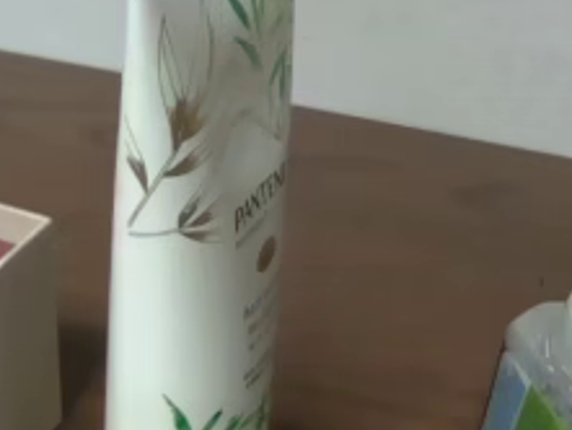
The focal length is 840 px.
distance camera to the spot at pixel column 283, row 327: 39 centimetres
lens-to-spot at pixel column 66, row 286 distance: 40 centimetres
the spot at pixel column 112, row 392 camera distance: 22 centimetres
the spot at pixel column 29, row 275 compared to the spot at pixel column 47, row 63, nearer: the spot at pixel column 29, row 275
the spot at pixel column 415, row 242 distance from viewpoint: 47 centimetres
distance camera to the spot at pixel column 34, row 185: 48 centimetres
